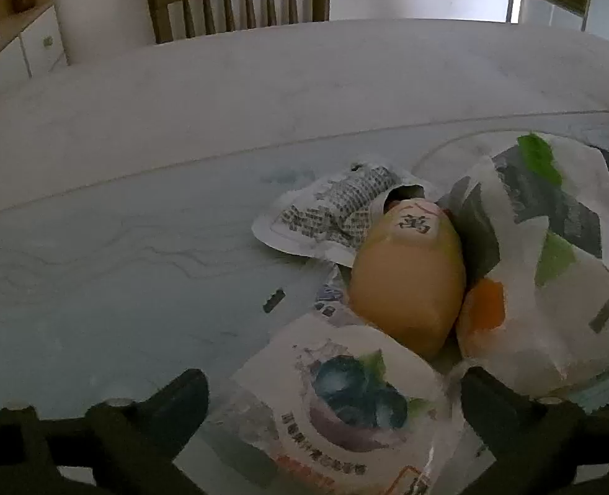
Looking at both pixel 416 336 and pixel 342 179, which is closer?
pixel 416 336

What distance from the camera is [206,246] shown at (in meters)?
0.254

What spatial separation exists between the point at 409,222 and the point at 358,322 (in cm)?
5.5

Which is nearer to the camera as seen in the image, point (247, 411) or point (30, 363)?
point (247, 411)

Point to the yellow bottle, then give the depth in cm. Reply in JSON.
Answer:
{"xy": [408, 280], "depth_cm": 17.4}

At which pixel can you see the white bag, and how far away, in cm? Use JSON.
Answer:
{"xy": [551, 274], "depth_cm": 14.9}

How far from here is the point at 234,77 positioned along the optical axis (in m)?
0.431

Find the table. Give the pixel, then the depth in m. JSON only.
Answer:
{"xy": [92, 200], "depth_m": 0.294}

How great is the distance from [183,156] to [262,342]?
0.581 ft

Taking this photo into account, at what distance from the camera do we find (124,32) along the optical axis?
1.044m

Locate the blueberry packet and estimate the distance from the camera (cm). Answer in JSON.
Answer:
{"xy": [358, 410], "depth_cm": 13.6}

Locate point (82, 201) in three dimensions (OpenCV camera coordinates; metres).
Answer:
(-0.153, -0.032, 0.293)

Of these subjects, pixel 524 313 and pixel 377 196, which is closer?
pixel 524 313

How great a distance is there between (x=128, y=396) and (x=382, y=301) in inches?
4.57

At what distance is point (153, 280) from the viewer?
23.6 centimetres

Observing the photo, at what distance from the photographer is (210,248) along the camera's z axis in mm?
252

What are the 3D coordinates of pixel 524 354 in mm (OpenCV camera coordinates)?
(77, 38, 148)

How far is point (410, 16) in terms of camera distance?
1.206 meters

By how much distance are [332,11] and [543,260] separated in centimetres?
119.3

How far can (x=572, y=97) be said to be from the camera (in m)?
0.402

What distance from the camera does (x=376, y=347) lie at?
0.145m
